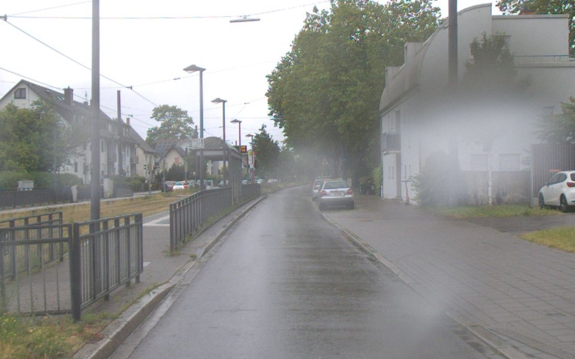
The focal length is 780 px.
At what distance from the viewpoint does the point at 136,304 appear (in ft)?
29.1

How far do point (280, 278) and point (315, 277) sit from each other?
71 centimetres

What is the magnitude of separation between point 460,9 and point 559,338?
32.1 m

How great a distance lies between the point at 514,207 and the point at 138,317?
78.4ft

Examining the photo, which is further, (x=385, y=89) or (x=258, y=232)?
(x=385, y=89)

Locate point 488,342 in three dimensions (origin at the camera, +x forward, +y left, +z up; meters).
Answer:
(7.61, -1.96, -1.52)

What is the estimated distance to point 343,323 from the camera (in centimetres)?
854

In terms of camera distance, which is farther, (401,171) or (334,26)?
(334,26)

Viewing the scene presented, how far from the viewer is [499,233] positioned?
1931 cm

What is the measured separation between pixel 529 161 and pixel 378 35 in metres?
26.2

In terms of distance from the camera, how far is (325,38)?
6031 centimetres

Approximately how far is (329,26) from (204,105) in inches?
1478

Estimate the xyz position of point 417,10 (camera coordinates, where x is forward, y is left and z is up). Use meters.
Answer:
(65.39, -10.92, 13.59)

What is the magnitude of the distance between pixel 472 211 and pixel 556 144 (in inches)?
257

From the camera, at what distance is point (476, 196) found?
33.9 metres

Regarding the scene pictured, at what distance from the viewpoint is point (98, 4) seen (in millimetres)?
9704

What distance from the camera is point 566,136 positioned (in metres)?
32.5

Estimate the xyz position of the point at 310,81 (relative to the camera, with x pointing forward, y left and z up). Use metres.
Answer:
(59.63, -1.75, 7.13)

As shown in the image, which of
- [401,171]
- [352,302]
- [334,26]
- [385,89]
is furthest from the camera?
[334,26]

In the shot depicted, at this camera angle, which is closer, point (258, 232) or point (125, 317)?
point (125, 317)

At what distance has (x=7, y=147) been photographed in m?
61.1

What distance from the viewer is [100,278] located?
29.3 feet

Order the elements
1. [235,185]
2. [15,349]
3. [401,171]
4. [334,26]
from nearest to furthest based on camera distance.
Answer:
[15,349]
[235,185]
[401,171]
[334,26]
